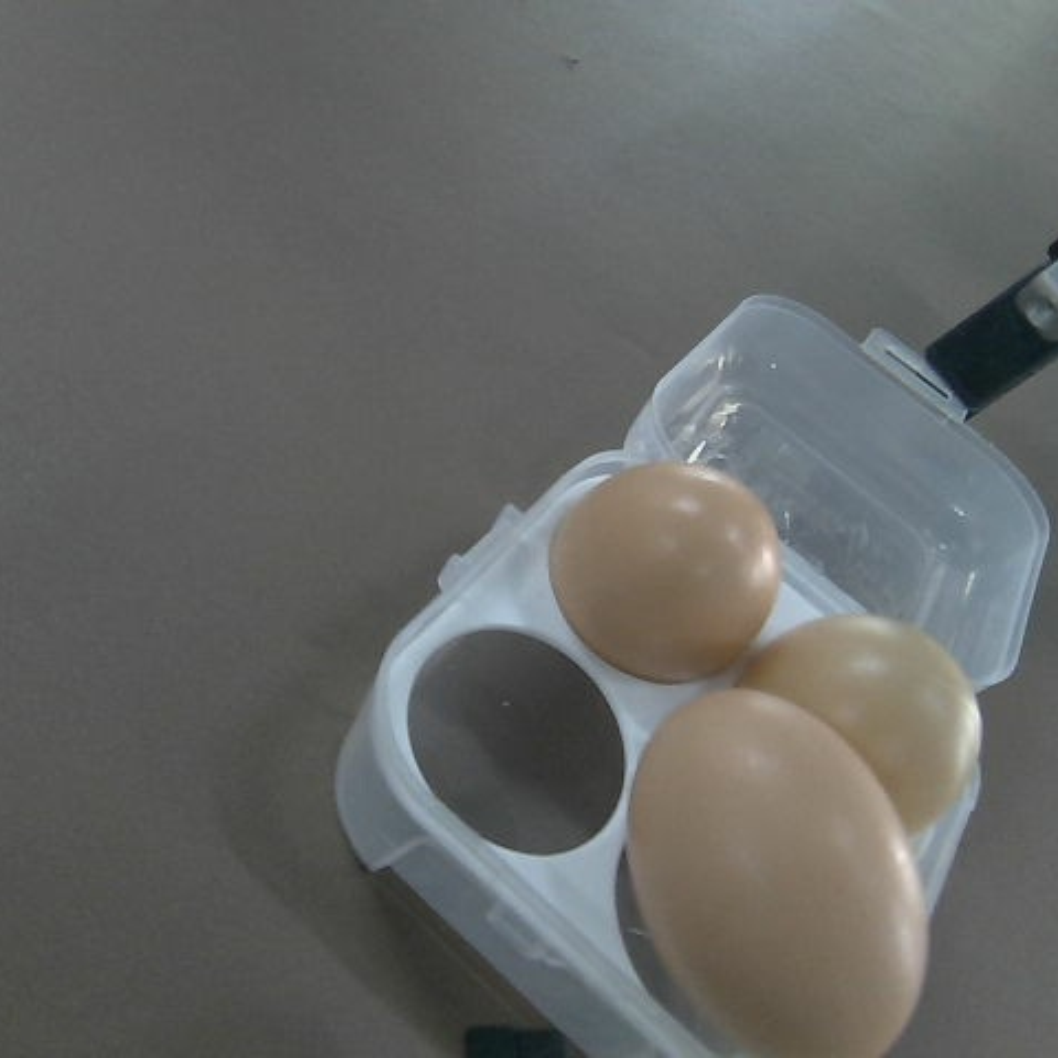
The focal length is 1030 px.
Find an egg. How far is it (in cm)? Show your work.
Position in the image: (779, 891)
Edges: (642, 921), (908, 840)
Apparent size = √((908 - 642)² + (921 - 840)²) = 278 px
Physical size ≈ 4.2 cm
Distance = focal length · physical size / apparent size = 1030 · 4.2 / 278 = 15.6 cm
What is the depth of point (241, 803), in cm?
18.8
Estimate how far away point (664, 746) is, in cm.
16.5
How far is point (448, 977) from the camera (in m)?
0.183
